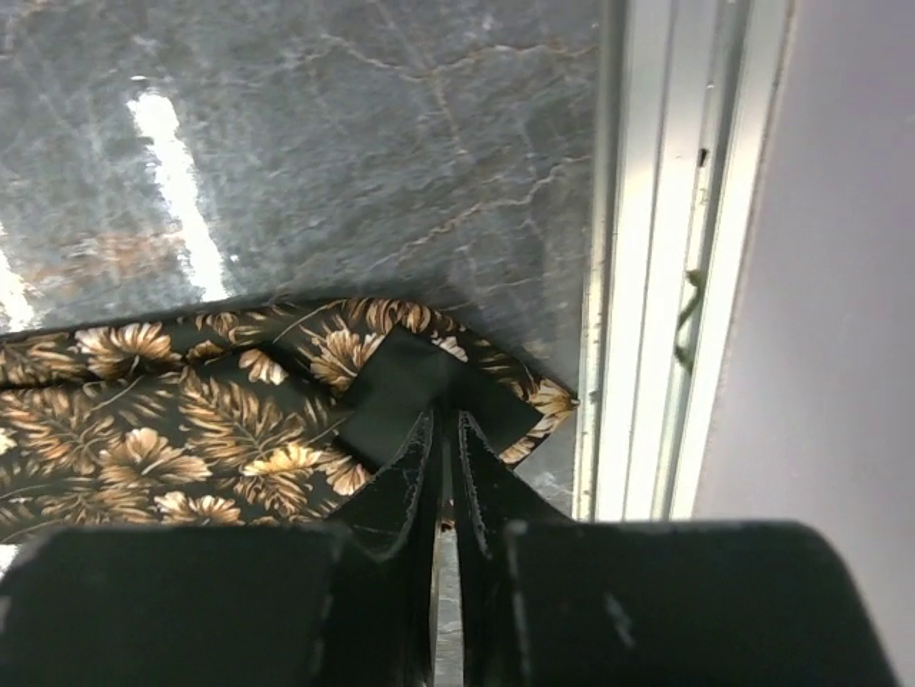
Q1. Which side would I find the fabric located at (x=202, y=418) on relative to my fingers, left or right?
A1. left

